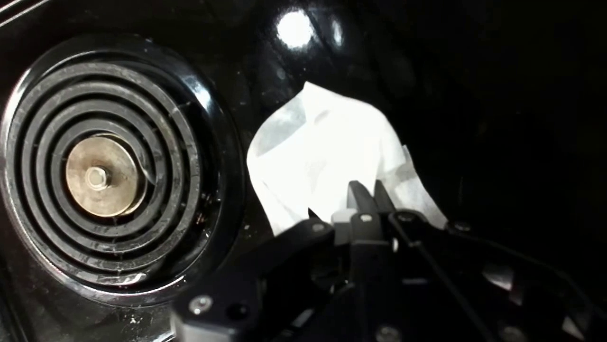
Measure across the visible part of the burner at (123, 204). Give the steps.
Actual span ~ 18.3 cm
Endpoints: (123, 36), (123, 303)
Span in pixels = 303 - 36 = 267 px
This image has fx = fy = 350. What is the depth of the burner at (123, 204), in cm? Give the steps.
Distance = focal length * actual span / span in pixels = 350 * 18.3 / 267 = 24.0 cm
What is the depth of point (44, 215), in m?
0.243
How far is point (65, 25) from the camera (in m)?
0.234
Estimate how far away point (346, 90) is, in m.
0.206
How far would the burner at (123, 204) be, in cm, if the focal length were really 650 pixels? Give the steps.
Distance = focal length * actual span / span in pixels = 650 * 18.3 / 267 = 44.6 cm
